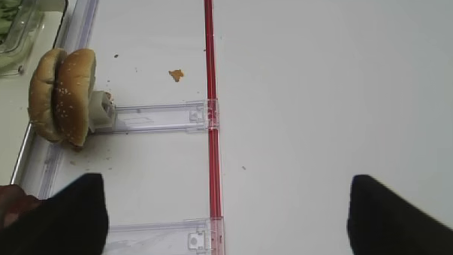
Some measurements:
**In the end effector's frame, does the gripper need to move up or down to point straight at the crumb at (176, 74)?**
down

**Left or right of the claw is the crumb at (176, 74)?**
left

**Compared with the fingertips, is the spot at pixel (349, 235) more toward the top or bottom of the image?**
bottom

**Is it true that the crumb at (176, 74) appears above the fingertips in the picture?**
yes

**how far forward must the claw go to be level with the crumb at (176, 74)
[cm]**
about 32.6cm

